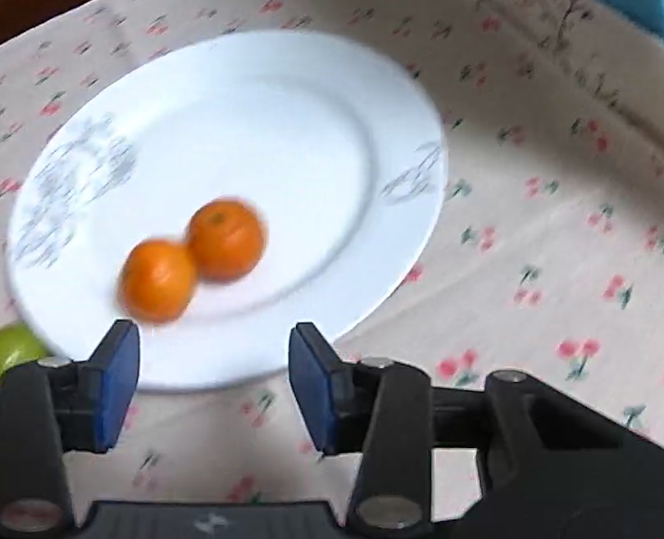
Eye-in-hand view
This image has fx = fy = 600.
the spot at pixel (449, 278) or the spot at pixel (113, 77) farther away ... the spot at pixel (113, 77)
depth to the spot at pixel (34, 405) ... 7.7 cm
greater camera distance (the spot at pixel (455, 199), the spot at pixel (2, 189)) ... the spot at pixel (2, 189)
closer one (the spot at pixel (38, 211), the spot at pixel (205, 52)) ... the spot at pixel (38, 211)
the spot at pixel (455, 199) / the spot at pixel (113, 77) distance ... 22.3 cm
